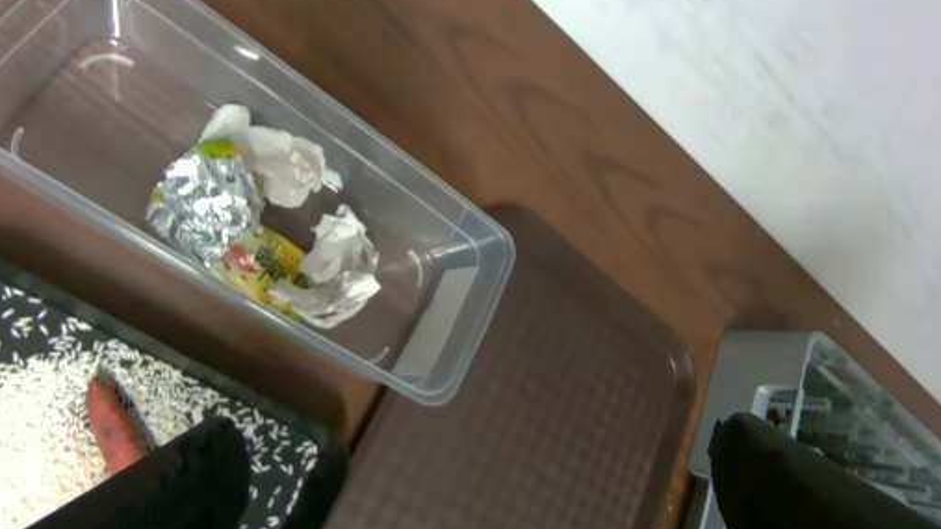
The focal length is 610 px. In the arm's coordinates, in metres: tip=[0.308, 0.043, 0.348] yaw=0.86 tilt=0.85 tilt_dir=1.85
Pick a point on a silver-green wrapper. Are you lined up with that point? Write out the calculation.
Silver-green wrapper: pixel (205, 203)
Going straight down, the gripper lands at: (179, 386)
Error right in the picture ~ -0.001 m
Error up in the picture ~ 0.114 m
Picture right, in the arm's axes = (cos(yaw), sin(yaw)) = (cos(0.86), sin(0.86)) = (0.652, 0.758)
Picture up, in the arm's axes = (-sin(yaw), cos(yaw)) = (-0.758, 0.652)
Move = error right * picture right + error up * picture up = -0.001 * (0.652, 0.758) + 0.114 * (-0.758, 0.652) = (-0.087, 0.074) m
Target = tip + move = (0.308, 0.043) + (-0.087, 0.074) = (0.221, 0.117) m
Distance to move = sqrt((-0.087)**2 + 0.074**2) = 0.114 m
Lined up (within 0.02 m)? 0.114 >= 0.02, so no
